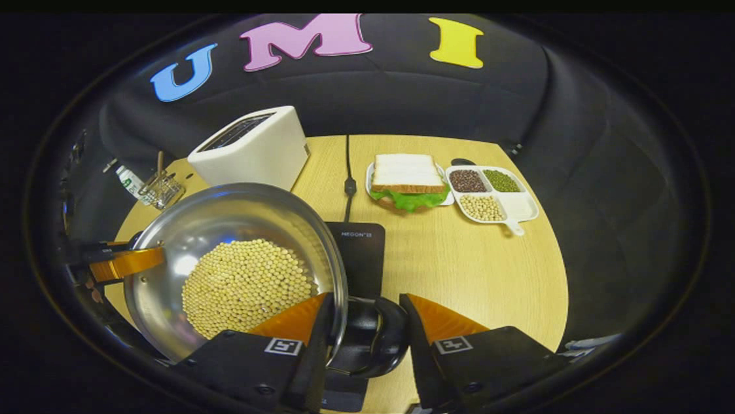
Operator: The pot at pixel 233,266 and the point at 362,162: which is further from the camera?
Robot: point at 362,162
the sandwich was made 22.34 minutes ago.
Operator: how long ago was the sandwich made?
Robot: the sandwich was made 22.34 minutes ago.
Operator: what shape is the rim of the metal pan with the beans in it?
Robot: the rim of the pan is round.
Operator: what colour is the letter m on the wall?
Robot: the letter m is pink.
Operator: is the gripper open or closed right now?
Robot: it's open
